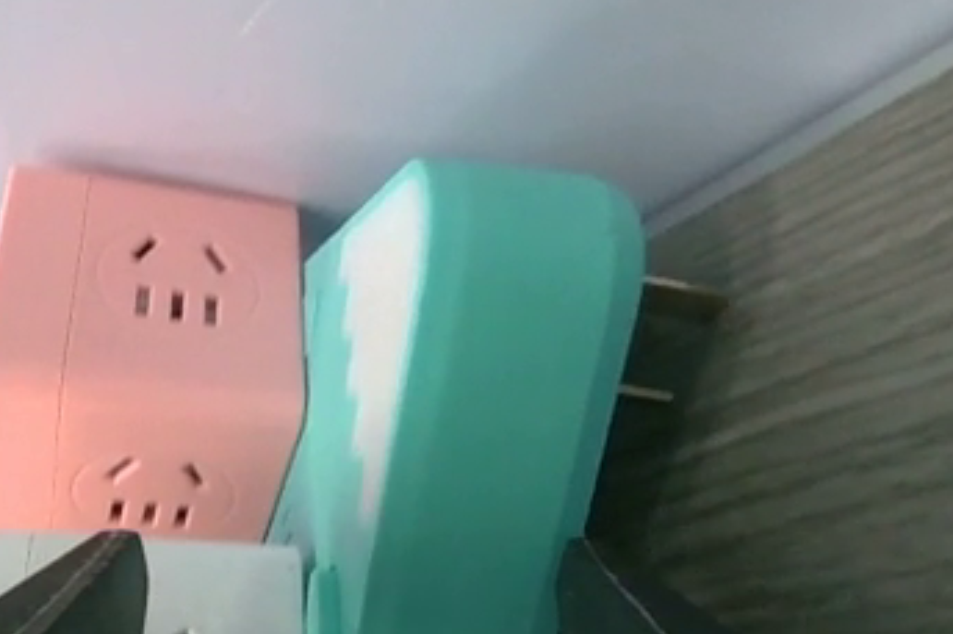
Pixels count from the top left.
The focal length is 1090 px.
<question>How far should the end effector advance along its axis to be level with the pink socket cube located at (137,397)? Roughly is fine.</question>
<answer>4 centimeters ahead.</answer>
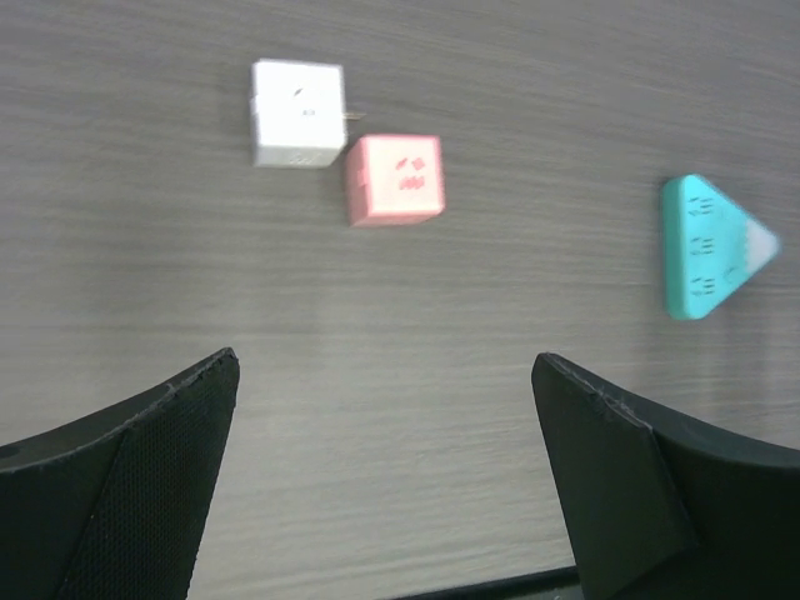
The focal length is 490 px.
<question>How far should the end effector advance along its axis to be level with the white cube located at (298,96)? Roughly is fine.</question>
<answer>25 centimeters ahead.</answer>
